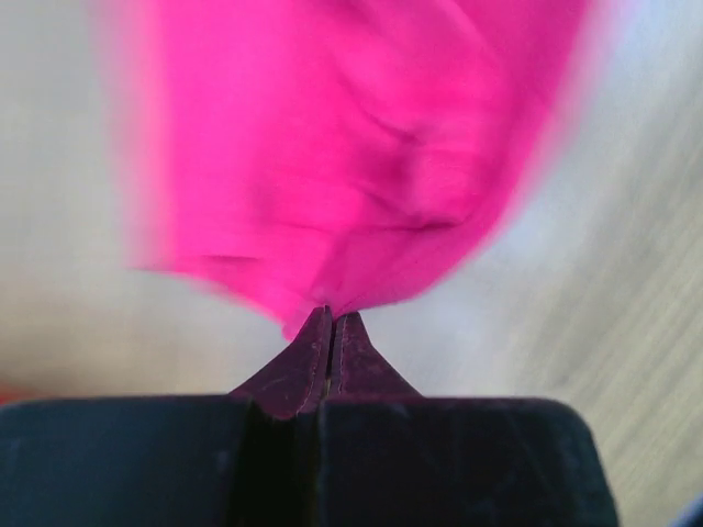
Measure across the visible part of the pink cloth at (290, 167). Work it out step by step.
True span: about 18.5 cm
Edge pixels: (124, 167), (526, 167)
Apparent span = 526 - 124 = 402 px
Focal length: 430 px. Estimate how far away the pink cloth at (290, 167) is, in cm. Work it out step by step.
Depth = focal length * true span / apparent span = 430 * 18.5 / 402 = 19.8 cm
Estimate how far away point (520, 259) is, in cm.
20.2
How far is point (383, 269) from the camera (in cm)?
20.4
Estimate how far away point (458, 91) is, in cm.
17.0
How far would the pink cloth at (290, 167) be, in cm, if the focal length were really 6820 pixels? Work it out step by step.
Depth = focal length * true span / apparent span = 6820 * 18.5 / 402 = 313.9 cm
